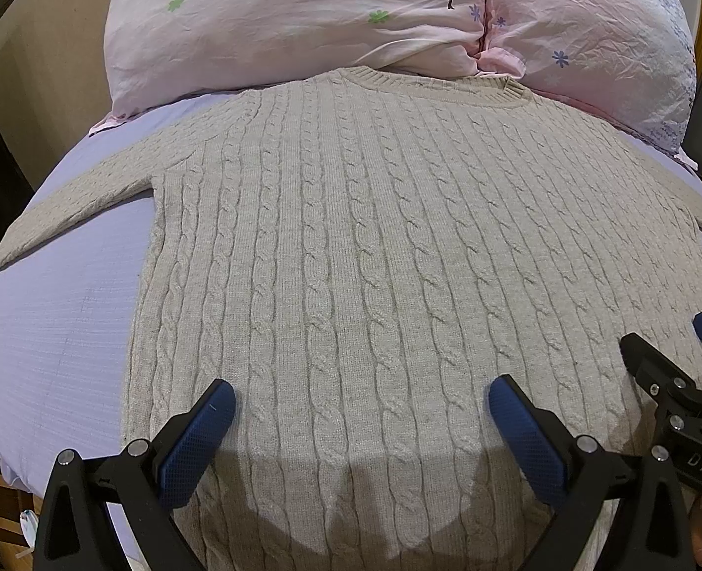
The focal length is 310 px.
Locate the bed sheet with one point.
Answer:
[67,329]

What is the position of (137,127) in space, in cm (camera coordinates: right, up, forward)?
(-28.6, 21.1, 29.0)

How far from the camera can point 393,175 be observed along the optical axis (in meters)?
0.176

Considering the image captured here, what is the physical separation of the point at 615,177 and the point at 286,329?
0.296m

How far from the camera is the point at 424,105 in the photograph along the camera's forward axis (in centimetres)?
23.3

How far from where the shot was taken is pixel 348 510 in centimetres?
8.7

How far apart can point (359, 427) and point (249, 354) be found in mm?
54

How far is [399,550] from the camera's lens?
0.253 ft

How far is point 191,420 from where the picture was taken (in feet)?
0.265

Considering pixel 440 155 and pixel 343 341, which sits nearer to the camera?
pixel 343 341

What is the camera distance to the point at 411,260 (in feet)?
0.468

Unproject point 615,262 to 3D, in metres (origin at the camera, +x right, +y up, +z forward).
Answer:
(0.164, 0.016, 0.136)

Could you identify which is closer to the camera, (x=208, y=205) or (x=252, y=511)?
(x=252, y=511)

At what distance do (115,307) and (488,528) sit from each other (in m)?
0.220

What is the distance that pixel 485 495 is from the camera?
0.086 metres

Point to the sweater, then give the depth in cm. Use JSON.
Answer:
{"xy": [363, 269], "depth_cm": 14.1}

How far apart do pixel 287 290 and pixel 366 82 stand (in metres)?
0.244

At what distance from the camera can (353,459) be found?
98mm
